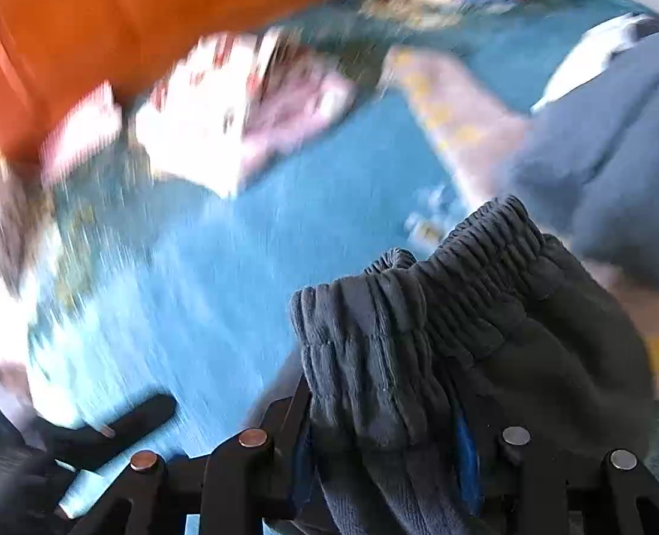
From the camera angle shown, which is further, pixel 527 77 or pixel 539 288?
pixel 527 77

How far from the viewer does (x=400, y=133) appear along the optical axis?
0.386 meters

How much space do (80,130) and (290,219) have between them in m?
0.560

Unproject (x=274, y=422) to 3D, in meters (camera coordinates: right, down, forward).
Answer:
(-0.015, 0.039, 0.087)

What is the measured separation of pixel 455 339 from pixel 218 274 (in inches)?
10.27

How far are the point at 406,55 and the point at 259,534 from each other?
0.555 m

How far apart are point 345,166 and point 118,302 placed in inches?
10.90

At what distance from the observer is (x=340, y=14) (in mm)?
667

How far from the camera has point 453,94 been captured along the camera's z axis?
1.315 feet

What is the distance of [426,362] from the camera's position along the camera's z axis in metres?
0.094

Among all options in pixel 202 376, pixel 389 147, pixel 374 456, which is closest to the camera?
pixel 374 456

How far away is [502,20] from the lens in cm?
55.2

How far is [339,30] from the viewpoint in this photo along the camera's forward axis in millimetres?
606

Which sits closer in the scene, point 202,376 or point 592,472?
point 592,472

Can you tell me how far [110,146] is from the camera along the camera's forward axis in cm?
53.9

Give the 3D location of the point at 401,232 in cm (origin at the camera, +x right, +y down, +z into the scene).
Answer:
(6.1, -3.0, 31.1)

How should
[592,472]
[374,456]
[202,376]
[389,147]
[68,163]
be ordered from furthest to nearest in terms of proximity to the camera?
[68,163] > [389,147] > [202,376] > [374,456] > [592,472]

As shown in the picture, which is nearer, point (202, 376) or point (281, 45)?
point (202, 376)

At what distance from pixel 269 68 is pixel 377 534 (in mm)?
447

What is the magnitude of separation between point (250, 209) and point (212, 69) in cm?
20.4

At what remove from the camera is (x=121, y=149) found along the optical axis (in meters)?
0.518

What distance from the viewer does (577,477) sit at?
5.5cm

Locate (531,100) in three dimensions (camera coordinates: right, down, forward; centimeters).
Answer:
(25.3, -21.7, 38.4)
